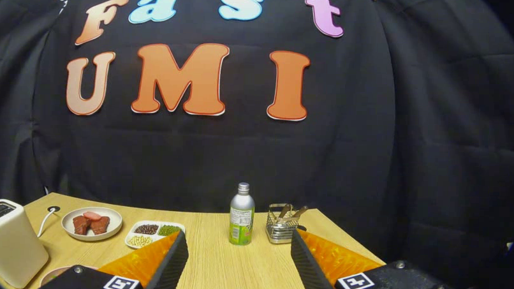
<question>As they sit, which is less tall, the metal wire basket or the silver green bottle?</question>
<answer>metal wire basket</answer>
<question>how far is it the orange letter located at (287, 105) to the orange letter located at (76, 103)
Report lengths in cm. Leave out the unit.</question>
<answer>93.5</answer>
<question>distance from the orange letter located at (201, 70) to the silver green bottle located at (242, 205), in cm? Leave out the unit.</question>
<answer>55.8</answer>
